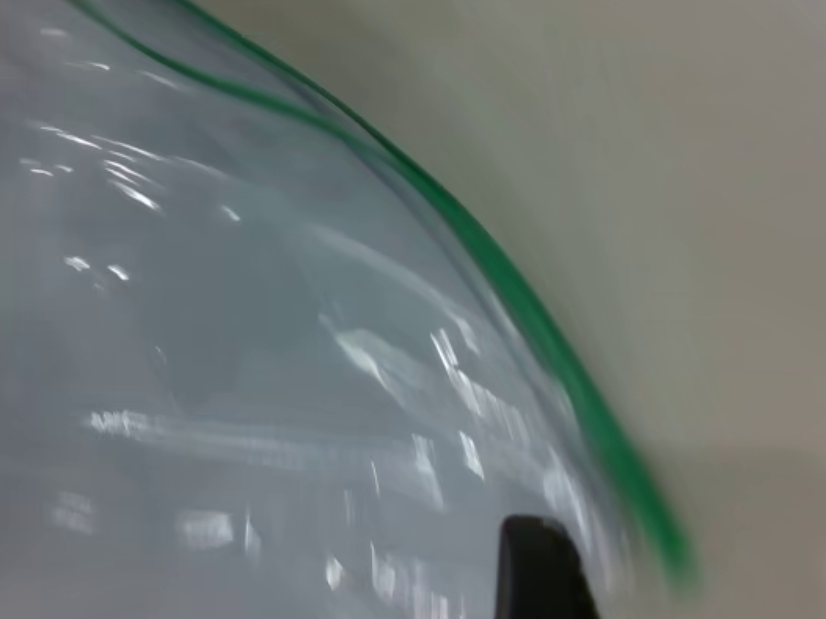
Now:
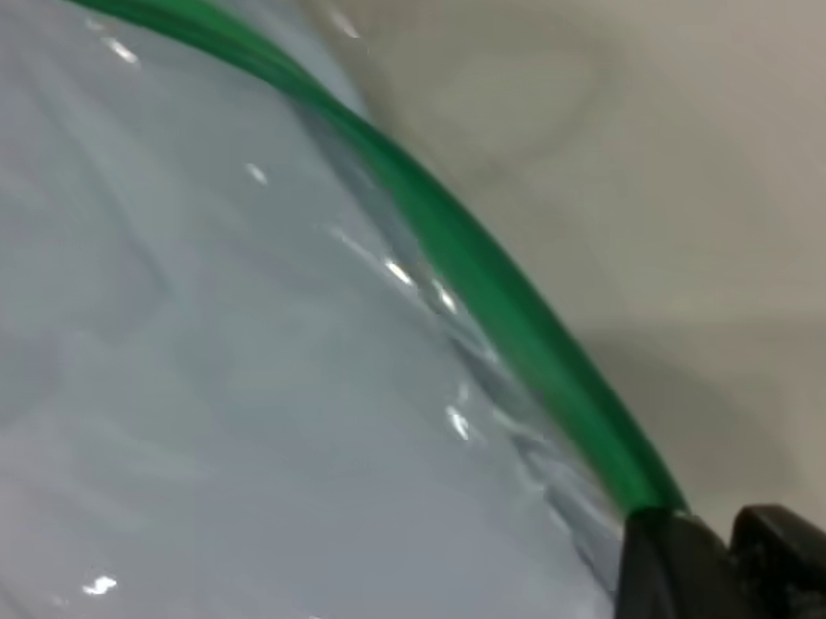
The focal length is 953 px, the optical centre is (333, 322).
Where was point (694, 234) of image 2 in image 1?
[768, 331]
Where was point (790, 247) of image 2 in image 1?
out of view
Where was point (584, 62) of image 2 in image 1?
[695, 223]
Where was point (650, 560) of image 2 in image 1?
on the gripper
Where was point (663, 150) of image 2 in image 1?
[746, 278]
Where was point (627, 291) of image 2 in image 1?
[727, 366]
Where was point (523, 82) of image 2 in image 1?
[656, 234]
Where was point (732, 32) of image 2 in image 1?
[786, 208]
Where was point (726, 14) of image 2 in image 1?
[782, 197]
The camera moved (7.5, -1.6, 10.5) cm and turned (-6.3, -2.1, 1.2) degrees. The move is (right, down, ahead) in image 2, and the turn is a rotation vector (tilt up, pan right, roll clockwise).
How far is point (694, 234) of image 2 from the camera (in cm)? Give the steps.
Match in image 1: (768, 331)
Lens distortion: small
Corrected for the turn = (768, 331) rotated by (6.3, 2.1, -1.2) degrees = (813, 215)
Shift in x = 813 - 694 = 119 px
Pixels from centre = 813 - 333 = 480 px
Depth = (focal length · move right - pixels from centre · move ahead) / shift = (953 · 7.5 - 480 · 10.5) / 119 = (7147.5 - 5040) / 119 = 2107.5 / 119 = 17.7 cm
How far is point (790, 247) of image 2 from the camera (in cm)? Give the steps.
Match in image 1: out of view, so can't triangulate
Depth ≈ 18.3 cm
